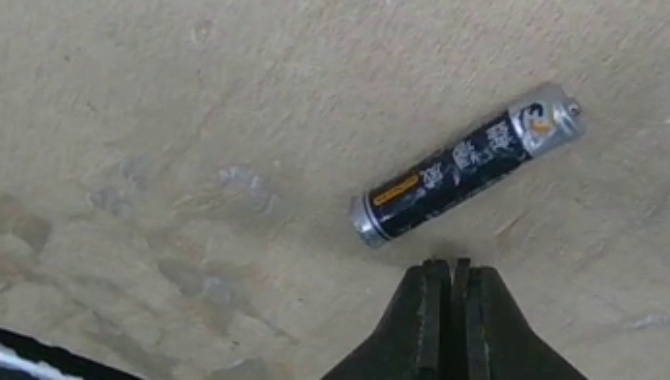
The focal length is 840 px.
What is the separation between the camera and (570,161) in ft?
0.474

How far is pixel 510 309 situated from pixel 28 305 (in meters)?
0.106

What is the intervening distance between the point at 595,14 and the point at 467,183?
0.035 metres

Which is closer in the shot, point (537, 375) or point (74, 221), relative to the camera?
point (537, 375)

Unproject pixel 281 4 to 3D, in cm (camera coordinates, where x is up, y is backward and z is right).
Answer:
(3.0, -13.7, -0.8)

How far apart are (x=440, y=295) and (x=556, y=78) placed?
1.68 inches

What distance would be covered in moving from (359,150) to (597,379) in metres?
0.070

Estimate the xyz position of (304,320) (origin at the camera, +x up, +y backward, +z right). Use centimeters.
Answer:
(-2.5, -17.1, -0.5)

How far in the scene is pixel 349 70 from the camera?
0.142 meters

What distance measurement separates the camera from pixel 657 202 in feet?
0.479

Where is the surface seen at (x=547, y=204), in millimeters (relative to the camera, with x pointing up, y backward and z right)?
(-3, -150, 39)

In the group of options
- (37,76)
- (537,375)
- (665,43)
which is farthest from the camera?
(37,76)

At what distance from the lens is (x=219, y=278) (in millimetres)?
168

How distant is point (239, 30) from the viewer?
0.141 m

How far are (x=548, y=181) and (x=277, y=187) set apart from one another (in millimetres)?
49

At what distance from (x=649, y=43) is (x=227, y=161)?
7.6cm

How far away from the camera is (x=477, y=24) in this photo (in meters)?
0.134

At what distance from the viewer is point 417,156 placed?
0.148 metres

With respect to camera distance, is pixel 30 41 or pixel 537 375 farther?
pixel 30 41

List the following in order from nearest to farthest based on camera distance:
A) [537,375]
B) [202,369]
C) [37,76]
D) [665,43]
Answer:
[537,375]
[665,43]
[37,76]
[202,369]

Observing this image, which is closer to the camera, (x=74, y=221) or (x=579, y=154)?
(x=579, y=154)

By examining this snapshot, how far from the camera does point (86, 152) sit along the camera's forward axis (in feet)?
0.517

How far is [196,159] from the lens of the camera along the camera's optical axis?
15.5cm
